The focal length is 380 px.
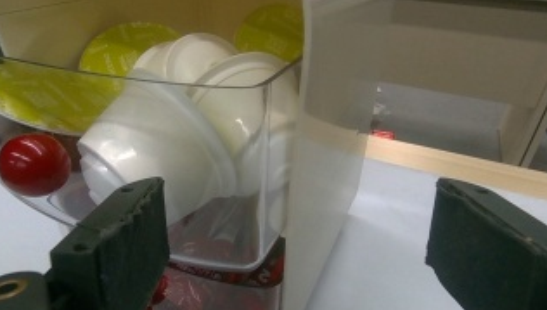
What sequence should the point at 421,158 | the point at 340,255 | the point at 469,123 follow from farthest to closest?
the point at 469,123, the point at 421,158, the point at 340,255

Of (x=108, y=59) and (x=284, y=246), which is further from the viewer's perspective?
(x=108, y=59)

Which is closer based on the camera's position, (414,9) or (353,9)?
(353,9)

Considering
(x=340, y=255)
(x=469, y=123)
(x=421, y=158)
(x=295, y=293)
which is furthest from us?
(x=469, y=123)

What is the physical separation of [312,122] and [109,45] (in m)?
0.133

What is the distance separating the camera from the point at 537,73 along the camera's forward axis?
1.324 meters

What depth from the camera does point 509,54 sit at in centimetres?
133.2

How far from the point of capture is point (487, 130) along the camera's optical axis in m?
1.894

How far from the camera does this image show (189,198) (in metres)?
0.104

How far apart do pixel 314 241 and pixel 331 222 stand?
0.114ft

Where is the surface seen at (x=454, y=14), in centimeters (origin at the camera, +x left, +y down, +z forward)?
(-62.9, -48.6, 134.2)

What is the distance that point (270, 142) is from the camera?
93 millimetres

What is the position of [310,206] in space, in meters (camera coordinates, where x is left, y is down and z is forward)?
(-0.014, 0.020, 0.146)

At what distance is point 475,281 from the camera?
0.080 m

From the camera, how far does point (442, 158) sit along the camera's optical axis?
0.411m

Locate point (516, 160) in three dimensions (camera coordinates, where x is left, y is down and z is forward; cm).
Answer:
(-94.0, 2.2, 146.8)

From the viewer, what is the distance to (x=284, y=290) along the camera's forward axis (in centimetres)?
14.2

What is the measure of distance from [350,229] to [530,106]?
142.4cm

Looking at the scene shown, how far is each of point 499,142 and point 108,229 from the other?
202.9cm

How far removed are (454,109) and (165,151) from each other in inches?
88.89

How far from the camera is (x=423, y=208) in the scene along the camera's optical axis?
0.309 m

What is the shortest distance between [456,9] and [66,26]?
4.731 feet

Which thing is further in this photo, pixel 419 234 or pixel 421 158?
pixel 421 158
